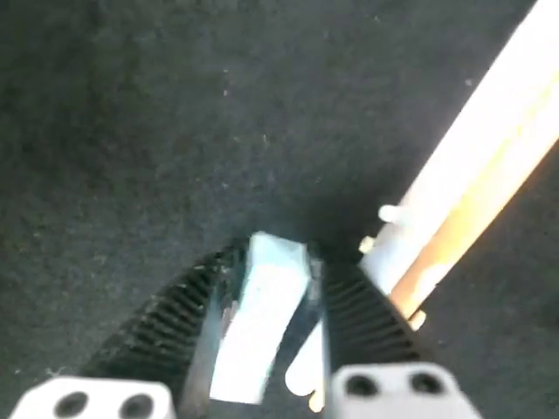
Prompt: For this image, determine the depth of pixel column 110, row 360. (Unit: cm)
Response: about 8.4 centimetres

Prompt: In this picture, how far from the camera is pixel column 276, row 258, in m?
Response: about 0.116 metres

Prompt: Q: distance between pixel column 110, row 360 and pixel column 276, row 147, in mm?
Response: about 62 millimetres

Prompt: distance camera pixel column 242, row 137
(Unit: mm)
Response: about 101 millimetres

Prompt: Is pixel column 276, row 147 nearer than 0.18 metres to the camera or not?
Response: yes

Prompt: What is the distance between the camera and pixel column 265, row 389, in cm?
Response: about 16.0 centimetres

